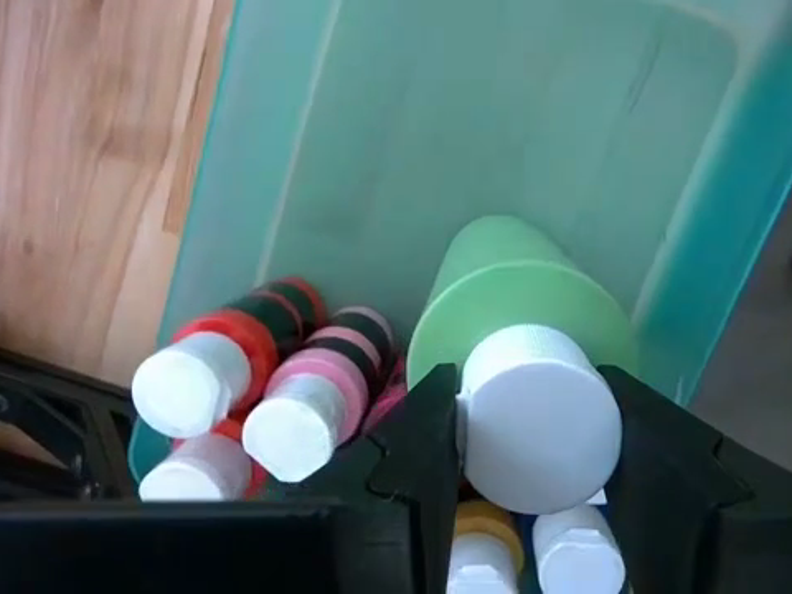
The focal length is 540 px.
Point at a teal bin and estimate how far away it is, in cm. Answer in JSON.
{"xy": [608, 117], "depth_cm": 23.0}
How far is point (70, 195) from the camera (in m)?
0.240
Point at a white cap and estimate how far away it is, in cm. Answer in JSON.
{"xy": [193, 378], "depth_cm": 15.7}
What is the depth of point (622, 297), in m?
0.248
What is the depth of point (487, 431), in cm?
8.4
